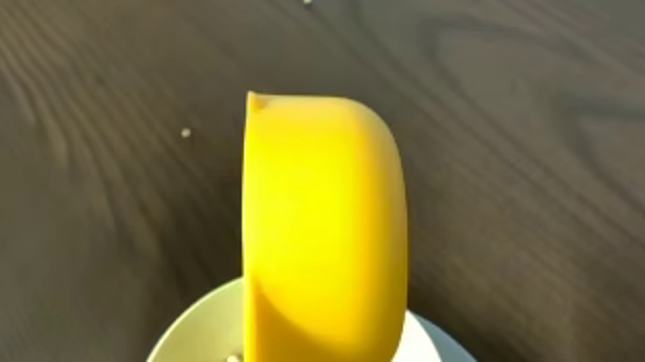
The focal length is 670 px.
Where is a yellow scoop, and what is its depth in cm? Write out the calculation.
Position in the image: (321, 166)
Edge pixels: (247, 288), (406, 288)
Span in pixels = 406 − 247 = 159 px
Real span ≈ 2.6 cm
Distance from the camera = focal length × real span ÷ span in pixels = 670 × 2.6 ÷ 159 = 11.0 cm
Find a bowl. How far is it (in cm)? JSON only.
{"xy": [201, 338], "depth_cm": 28.6}
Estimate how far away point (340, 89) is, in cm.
44.1
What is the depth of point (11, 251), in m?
0.439
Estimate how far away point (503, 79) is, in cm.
40.9
